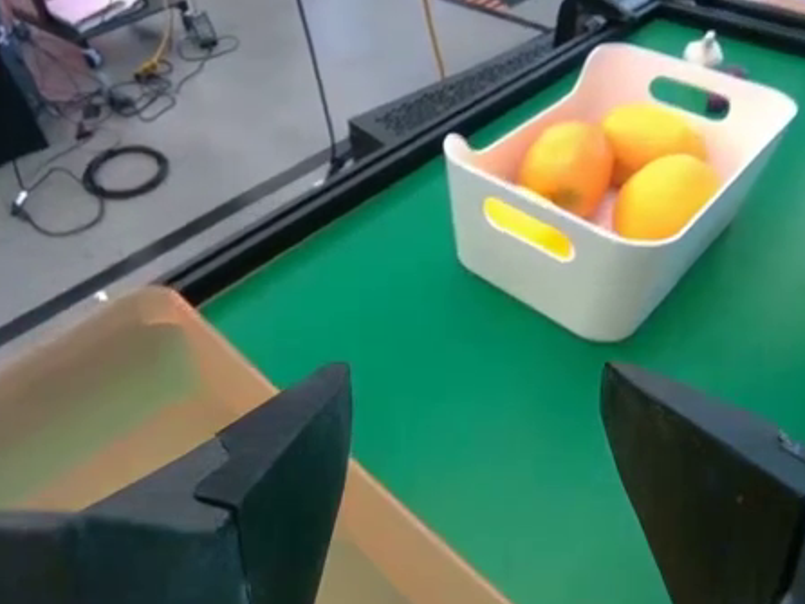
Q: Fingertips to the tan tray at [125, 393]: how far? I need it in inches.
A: 9.2
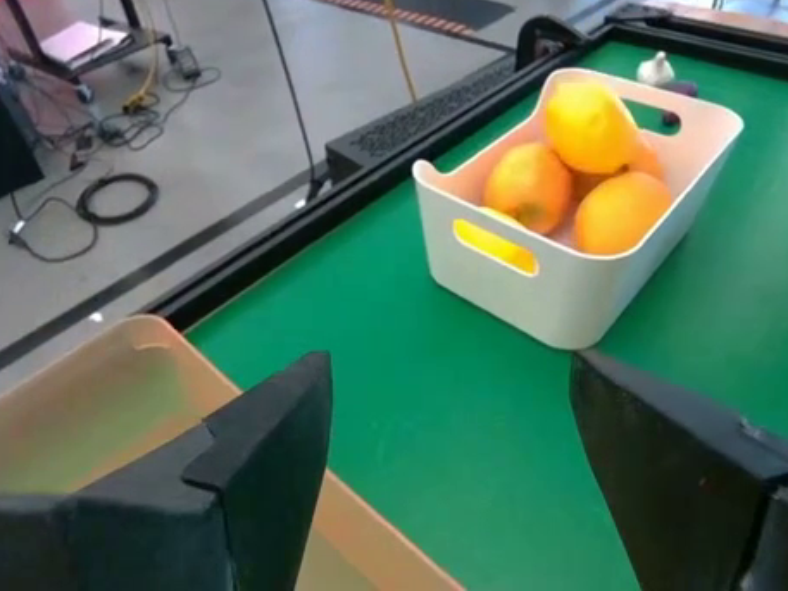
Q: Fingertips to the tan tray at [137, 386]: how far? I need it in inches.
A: 9.0
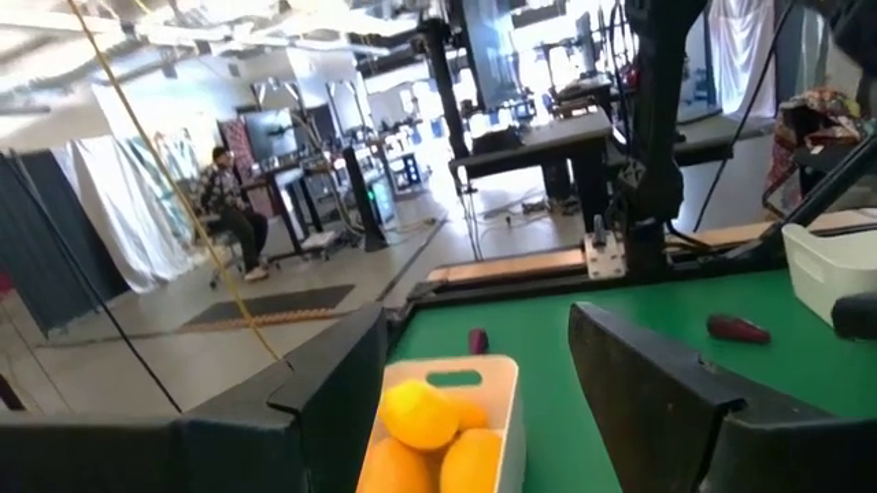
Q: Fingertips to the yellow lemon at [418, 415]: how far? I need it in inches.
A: 10.4
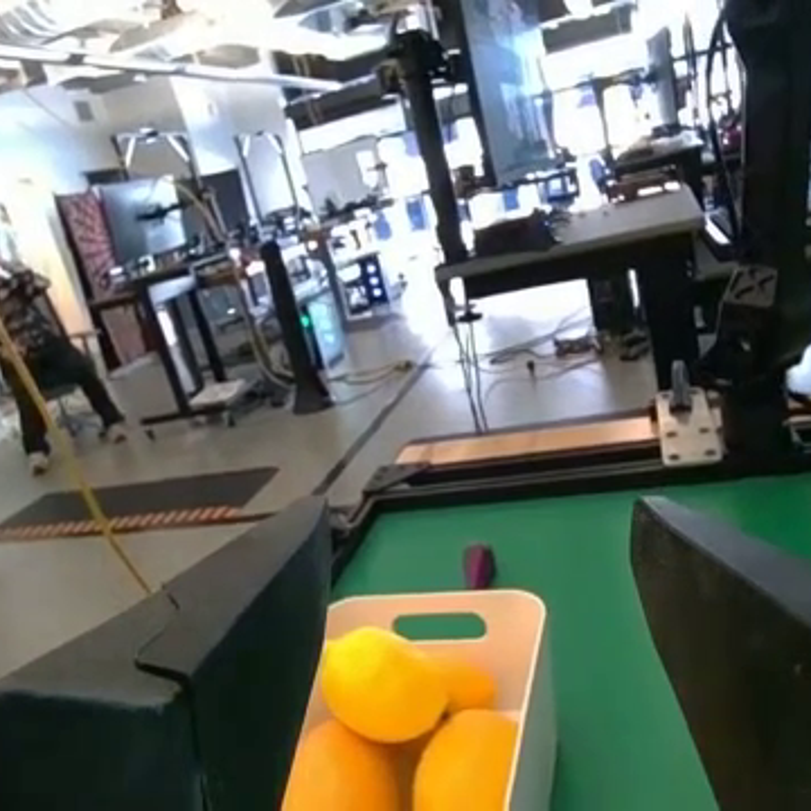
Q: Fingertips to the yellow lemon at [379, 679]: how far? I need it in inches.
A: 10.4
